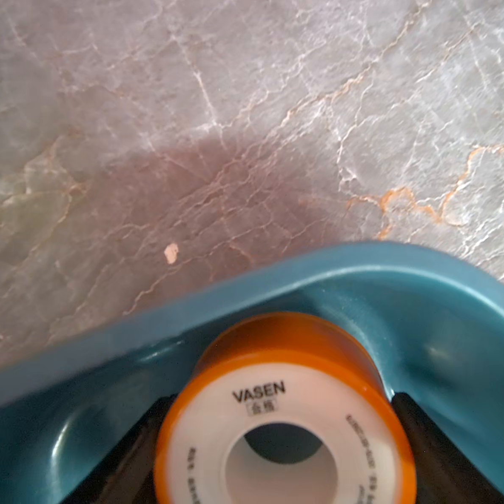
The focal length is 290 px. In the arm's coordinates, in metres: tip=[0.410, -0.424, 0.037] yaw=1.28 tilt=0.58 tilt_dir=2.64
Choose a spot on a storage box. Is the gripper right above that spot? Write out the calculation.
Storage box: pixel (451, 276)
Spot straight below the gripper: (275, 385)
Offset right in the image ≈ 0.028 m
Offset up in the image ≈ 0.041 m
Image right, in the arm's axes = (cos(yaw), sin(yaw)) = (cos(1.28), sin(1.28)) = (0.287, 0.958)
Image up, in the arm's axes = (-sin(yaw), cos(yaw)) = (-0.958, 0.287)
Move = offset right × image right + offset up × image up = 0.028 × (0.287, 0.958) + 0.041 × (-0.958, 0.287) = (-0.031, 0.039) m
Goal = tip + move = (0.410, -0.424) + (-0.031, 0.039) = (0.379, -0.385) m
Length of the move = √((-0.031)² + 0.039²) = 0.050 m
Lined up (within 0.02 m)? 0.050 ≥ 0.02, so no
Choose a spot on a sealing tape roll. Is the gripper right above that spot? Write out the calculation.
Sealing tape roll: pixel (285, 377)
Spot straight below the gripper: (275, 385)
Offset right in the image ≈ -0.004 m
Offset up in the image ≈ 0.020 m
Image right, in the arm's axes = (cos(yaw), sin(yaw)) = (cos(1.28), sin(1.28)) = (0.287, 0.958)
Image up, in the arm's axes = (-sin(yaw), cos(yaw)) = (-0.958, 0.287)
Move = offset right × image right + offset up × image up = -0.004 × (0.287, 0.958) + 0.020 × (-0.958, 0.287) = (-0.020, 0.002) m
Goal = tip + move = (0.410, -0.424) + (-0.020, 0.002) = (0.390, -0.422) m
Length of the move = √((-0.020)² + 0.002²) = 0.02010 m
Lined up (within 0.02 m)? 0.02010 ≥ 0.02, so no
